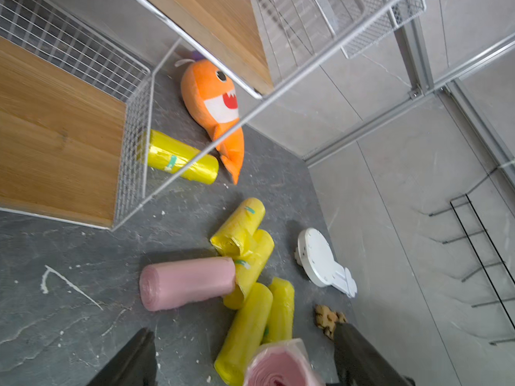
**Based on this wrist cam shot, is the outermost pink roll seen at (174, 283) left of where the TCP is now? Write 1 for yes and 0 for no.**
1

**Distance from the end of the fingers to the yellow roll seen at (243, 339), please. Tell me briefly.**
About 11.2 inches.

**Give the along-axis distance from the fingertip plane to the outermost pink roll seen at (174, 283). Tell me briefly.**
Roughly 6.5 inches ahead of the tips.

